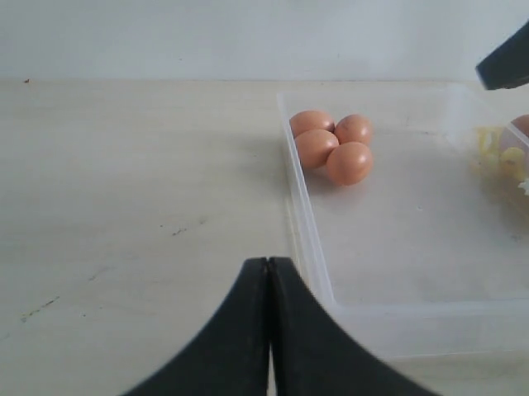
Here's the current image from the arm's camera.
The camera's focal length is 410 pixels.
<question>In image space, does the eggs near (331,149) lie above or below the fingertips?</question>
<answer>above</answer>
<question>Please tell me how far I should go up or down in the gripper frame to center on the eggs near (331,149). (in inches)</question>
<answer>down by 1.7 in</answer>
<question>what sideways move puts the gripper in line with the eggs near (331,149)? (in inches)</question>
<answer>right by 2.6 in</answer>
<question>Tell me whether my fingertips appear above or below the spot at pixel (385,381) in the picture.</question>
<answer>above</answer>
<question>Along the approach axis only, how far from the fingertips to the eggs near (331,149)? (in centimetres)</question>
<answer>~29.4 cm</answer>
